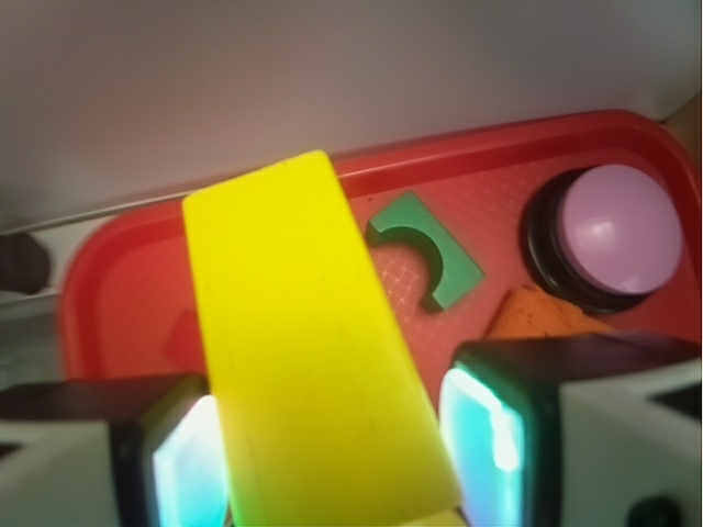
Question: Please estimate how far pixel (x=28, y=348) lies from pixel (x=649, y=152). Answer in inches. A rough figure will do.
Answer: 18 inches

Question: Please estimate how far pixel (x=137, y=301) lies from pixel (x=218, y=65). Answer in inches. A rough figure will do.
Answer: 6 inches

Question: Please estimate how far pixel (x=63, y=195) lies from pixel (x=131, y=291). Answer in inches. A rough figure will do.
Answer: 3 inches

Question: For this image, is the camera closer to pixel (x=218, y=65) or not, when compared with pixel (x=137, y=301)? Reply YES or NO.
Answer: YES

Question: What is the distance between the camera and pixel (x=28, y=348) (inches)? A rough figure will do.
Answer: 9 inches

